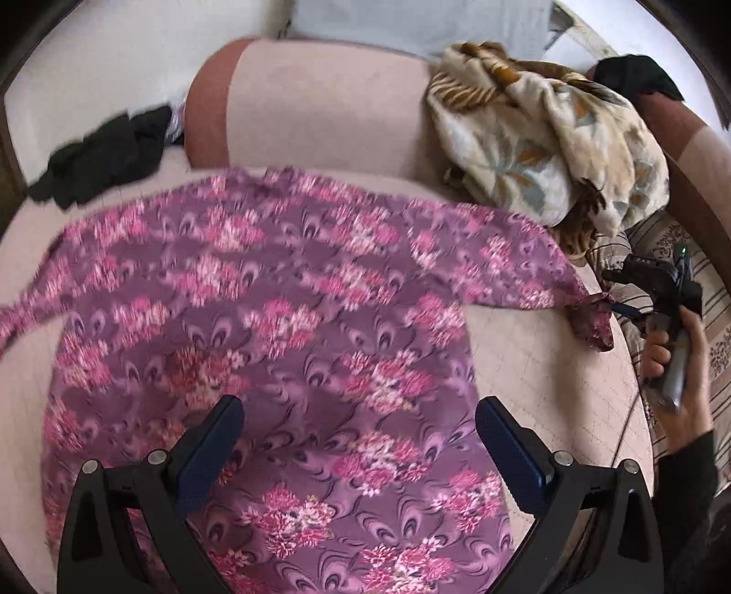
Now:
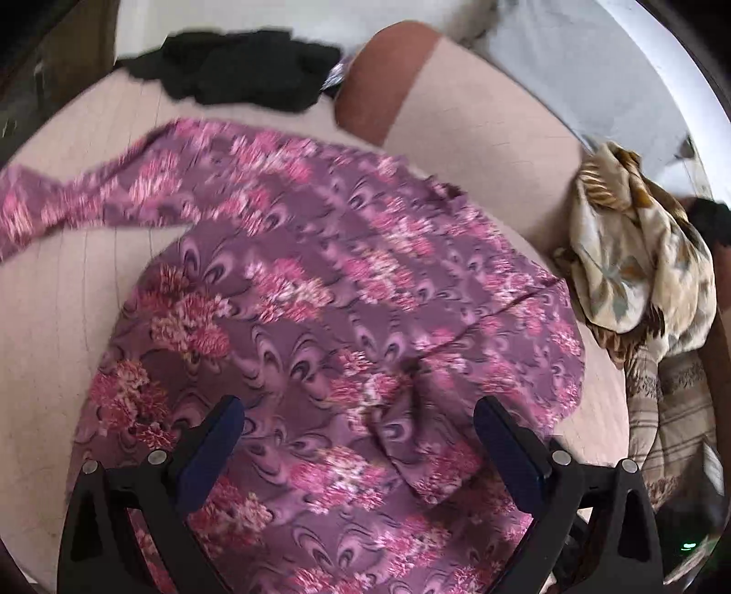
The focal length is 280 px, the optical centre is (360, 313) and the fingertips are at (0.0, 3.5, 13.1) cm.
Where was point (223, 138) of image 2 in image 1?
[89, 229]
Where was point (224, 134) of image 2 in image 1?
[89, 226]
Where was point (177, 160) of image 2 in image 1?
[66, 260]
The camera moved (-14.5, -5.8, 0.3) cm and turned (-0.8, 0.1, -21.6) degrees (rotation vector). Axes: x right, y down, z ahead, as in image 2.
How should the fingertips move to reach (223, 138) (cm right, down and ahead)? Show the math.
Match in image 1: (89, 229)
Lens distortion: too large to triangulate
Depth ≈ 20.2 cm
Right of the camera ≈ -12.8 cm
Down from the camera ≈ -16.5 cm
From the fingertips = (right, down, depth) - fingertips = (-12.8, -16.5, 20.2) - (0.0, 3.5, 13.1) = (-12.8, -20.0, 7.1) cm
If I closed now, would that point be between the fingertips? no
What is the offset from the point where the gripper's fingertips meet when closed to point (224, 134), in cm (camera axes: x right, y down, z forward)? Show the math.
Match in image 1: (89, 226)
Lens distortion: too large to triangulate
Depth ≈ 20.4 cm
Right of the camera ≈ -13.0 cm
Down from the camera ≈ -17.2 cm
From the fingertips = (right, down, depth) - fingertips = (-13.0, -17.2, 20.4) - (0.0, 3.5, 13.1) = (-13.0, -20.7, 7.3) cm
If I closed now, would that point be between the fingertips? no
